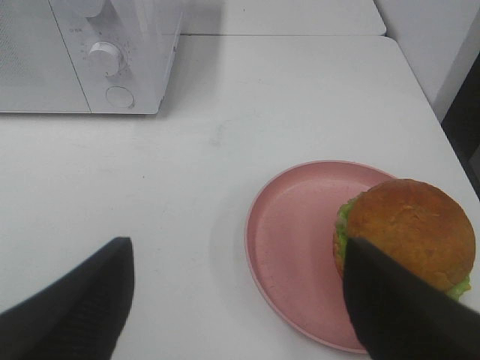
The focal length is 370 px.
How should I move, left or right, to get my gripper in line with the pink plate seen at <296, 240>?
Right, that's it.

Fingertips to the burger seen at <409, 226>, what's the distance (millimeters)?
About 231 mm from the burger seen at <409, 226>.

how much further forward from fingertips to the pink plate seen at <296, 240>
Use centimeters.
Approx. 24.1 cm.

